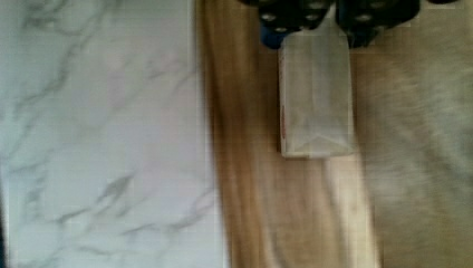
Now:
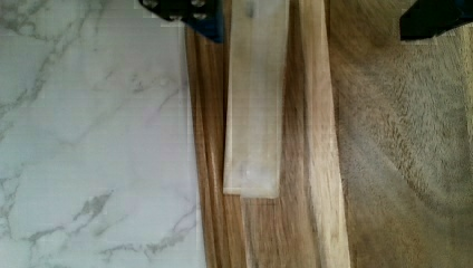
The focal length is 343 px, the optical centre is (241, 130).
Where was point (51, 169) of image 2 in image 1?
[77, 155]
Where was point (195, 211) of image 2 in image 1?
[213, 190]
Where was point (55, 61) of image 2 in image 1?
[77, 54]
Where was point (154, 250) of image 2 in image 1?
[174, 230]
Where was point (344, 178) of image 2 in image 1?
[358, 149]
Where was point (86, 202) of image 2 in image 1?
[108, 184]
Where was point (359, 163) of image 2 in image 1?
[374, 133]
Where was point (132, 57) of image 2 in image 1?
[147, 44]
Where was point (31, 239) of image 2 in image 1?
[59, 221]
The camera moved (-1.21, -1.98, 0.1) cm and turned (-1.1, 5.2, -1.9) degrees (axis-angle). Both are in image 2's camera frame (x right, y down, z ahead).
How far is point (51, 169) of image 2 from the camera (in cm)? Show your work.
In image 1: (77, 155)
Lens distortion: small
Corrected for the turn = (77, 155) rotated by (1.1, -5.2, 1.9) degrees = (36, 143)
Shift in y = 143 - 169 = -26 px
Pixels from centre = 143 - 130 = 13 px
Depth = (focal length * move down - pixels from centre * move ahead) / shift = (343 * (-1.98) - 13 * 0.1) / (-26) = (-679.14 - 1.3) / (-26) = -680.44 / (-26) = 26.2 cm
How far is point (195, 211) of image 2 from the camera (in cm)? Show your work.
In image 1: (213, 190)
Lens distortion: small
Corrected for the turn = (213, 190) rotated by (1.1, -5.2, 1.9) degrees = (180, 182)
Shift in y = 182 - 211 = -29 px
Pixels from centre = 182 - 130 = 52 px
Depth = (focal length * move down - pixels from centre * move ahead) / shift = (343 * (-1.98) - 52 * 0.1) / (-29) = (-679.14 - 5.2) / (-29) = -684.34 / (-29) = 23.6 cm
